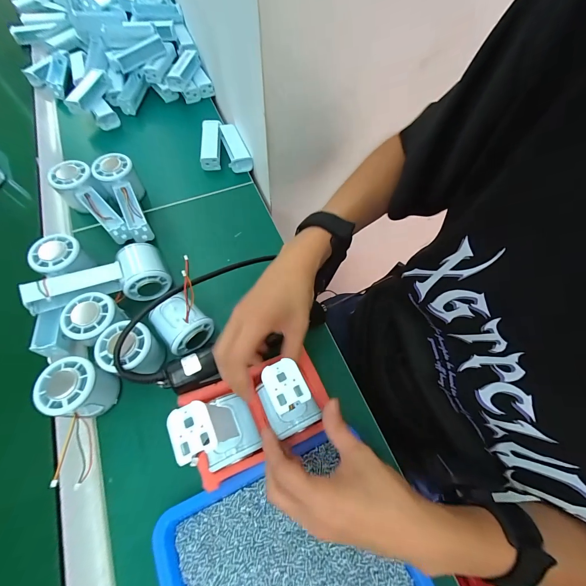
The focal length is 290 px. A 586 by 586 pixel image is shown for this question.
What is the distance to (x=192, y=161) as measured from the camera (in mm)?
675

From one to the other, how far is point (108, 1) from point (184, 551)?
3.429 ft

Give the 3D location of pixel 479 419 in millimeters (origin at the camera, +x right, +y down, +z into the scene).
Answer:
(192, 130, 299)

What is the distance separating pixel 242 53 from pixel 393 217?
0.350m

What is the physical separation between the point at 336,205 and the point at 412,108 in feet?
0.736

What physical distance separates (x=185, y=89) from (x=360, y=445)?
2.329 ft

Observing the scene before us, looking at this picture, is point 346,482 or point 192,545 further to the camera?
point 192,545

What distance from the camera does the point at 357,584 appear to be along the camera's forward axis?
0.873 feet

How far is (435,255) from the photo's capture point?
286 mm

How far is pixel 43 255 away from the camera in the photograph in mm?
366

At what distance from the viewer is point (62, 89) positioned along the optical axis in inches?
23.69

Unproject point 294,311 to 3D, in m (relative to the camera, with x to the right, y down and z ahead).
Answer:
(0.001, 0.018, 0.275)

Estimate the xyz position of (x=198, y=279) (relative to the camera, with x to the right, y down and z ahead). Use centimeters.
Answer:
(-11.2, -1.5, 34.6)

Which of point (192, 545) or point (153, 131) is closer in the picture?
point (192, 545)

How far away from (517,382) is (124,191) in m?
0.549

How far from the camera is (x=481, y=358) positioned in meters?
0.285

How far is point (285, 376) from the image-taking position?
0.664 feet

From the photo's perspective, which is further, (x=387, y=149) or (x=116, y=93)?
(x=116, y=93)

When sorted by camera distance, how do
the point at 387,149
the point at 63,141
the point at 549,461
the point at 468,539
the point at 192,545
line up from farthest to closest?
the point at 63,141 > the point at 387,149 > the point at 192,545 > the point at 549,461 > the point at 468,539

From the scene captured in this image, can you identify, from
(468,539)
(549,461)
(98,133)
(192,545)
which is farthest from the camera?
(98,133)

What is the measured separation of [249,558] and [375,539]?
0.140 meters

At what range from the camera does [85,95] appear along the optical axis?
0.572m

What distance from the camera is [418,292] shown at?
0.327m
